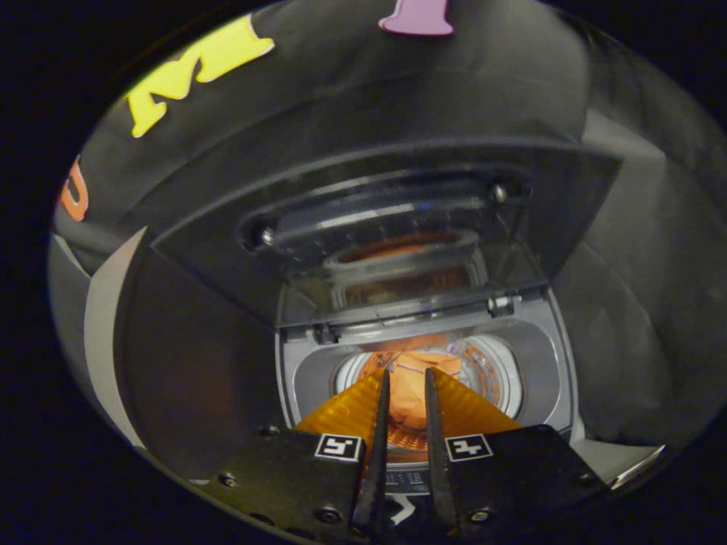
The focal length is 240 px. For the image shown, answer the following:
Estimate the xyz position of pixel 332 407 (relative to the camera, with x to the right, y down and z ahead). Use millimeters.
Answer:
(-19, 73, 99)

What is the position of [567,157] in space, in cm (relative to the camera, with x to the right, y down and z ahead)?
(13.3, -9.5, 10.4)

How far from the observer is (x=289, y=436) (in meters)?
0.067

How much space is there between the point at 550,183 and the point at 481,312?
0.178 metres

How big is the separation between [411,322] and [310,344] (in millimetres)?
121

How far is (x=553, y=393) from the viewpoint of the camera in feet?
0.599

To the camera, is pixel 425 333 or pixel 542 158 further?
pixel 425 333

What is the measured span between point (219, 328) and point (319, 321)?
0.127m

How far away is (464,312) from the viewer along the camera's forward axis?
0.253 metres

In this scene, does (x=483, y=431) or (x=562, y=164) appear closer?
(x=483, y=431)

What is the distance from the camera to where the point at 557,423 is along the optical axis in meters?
0.157

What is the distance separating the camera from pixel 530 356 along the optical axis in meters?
0.239

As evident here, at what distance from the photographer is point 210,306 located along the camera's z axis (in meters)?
0.236

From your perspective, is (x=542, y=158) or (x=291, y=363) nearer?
(x=542, y=158)

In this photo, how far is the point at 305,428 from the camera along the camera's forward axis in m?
0.080

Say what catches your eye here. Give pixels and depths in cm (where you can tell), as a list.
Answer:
- grey top-loading washing machine [549,356]: 20.8 cm
- pale strip [103,317]
- glass lid [391,235]
- orange cloth [406,397]

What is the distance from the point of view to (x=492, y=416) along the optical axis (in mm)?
76

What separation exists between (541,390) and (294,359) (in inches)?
12.15
